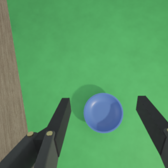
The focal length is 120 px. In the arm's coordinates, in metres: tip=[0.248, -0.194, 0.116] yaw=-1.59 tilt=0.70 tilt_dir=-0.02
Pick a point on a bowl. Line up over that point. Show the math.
Bowl: at (103, 112)
Going straight down, the gripper lands at: (100, 110)
Gap right in the picture: about 0.007 m
Gap up in the picture: about -0.006 m
Picture right, in the arm's axes = (cos(yaw), sin(yaw)) = (cos(-1.59), sin(-1.59)) = (-0.019, -1.000)
Picture up, in the arm's axes = (-sin(yaw), cos(yaw)) = (1.000, -0.019)
Move = gap right * picture right + gap up * picture up = 0.007 * (-0.019, -1.000) + (-0.006) * (1.000, -0.019) = (-0.006, -0.007) m
New position = tip + move = (0.248, -0.194) + (-0.006, -0.007) = (0.242, -0.201) m
Length of the move = sqrt((-0.006)^2 + (-0.007)^2) = 0.009 m
Lined up before moving (within 0.02 m)? 0.009 < 0.02, so yes
